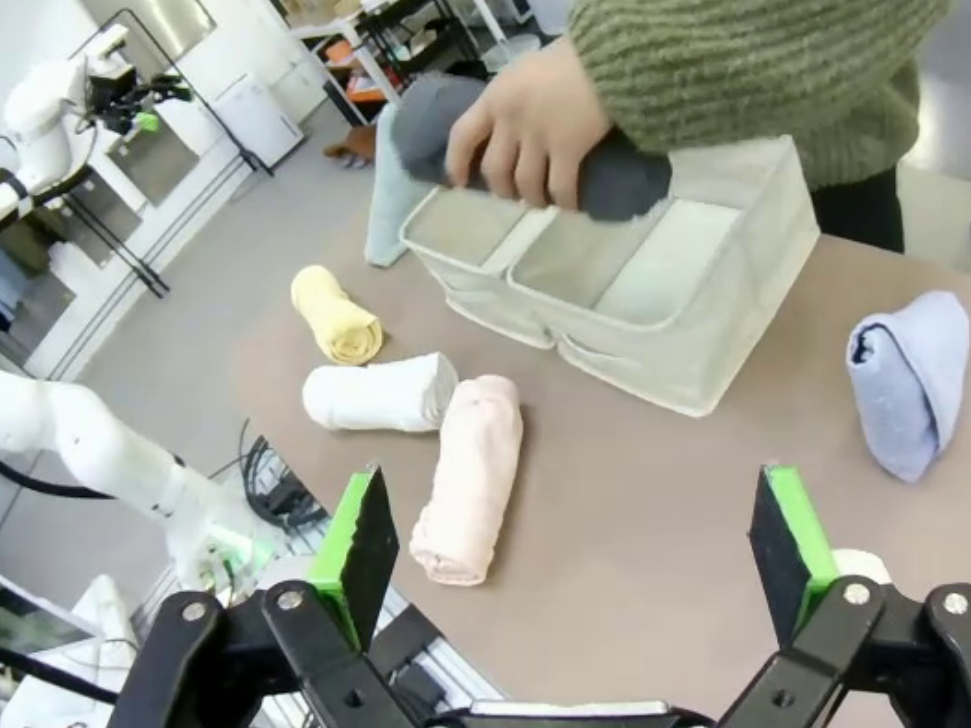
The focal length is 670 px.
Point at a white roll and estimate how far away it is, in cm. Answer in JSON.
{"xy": [406, 393], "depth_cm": 76.0}
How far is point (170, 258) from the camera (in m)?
3.892
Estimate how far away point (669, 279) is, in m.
0.789
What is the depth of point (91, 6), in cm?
305.8
